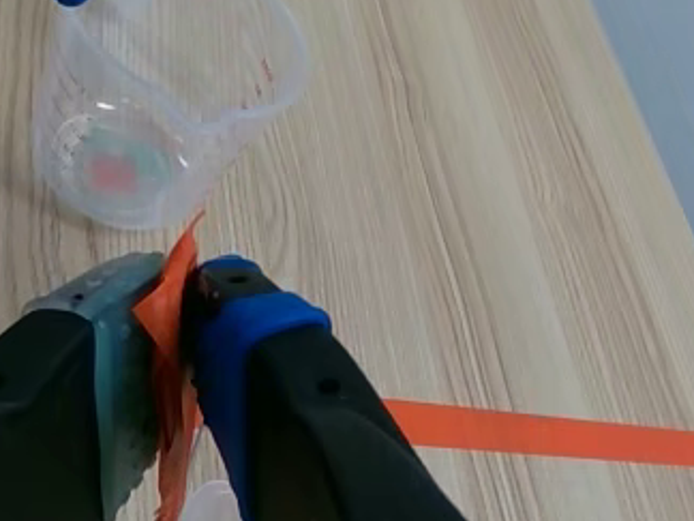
Who's farther from the camera here, point <153, 391> or point <367, 408>? Reply in plain English.
Answer: Point <153, 391> is the more distant one.
Distance of point <99, 170> from the lens (inches)? Reply in plain English.
Answer: Roughly 11.7 in.
distance camera point <641, 374>
I need it in inches. Reply in plain English.
Answer: I'd estimate 18.3 in.
How far does the camera sit from point <219, 281> (inches)? Reply in plain English.
Answer: It's roughly 4.5 in from the lens.
Between point <641, 374> and point <99, 170>, how far is it (inches)? Reply in plain English.
Answer: My estimate is 12.3 in.
How far would I have to move to get from point <360, 509> to point <367, 408> in a straight line (inches)? Reply in plain English.
Answer: Estimated: 0.7 in.
Order point <444, 449> and point <360, 509> by distance to the camera: which is closest? Reply in plain English.
Answer: The nearer one is point <360, 509>.
Please give distance of point <219, 281> from point <153, 391>. I need it in inches. Reply in plain English.
Answer: About 0.8 in, straight-line.
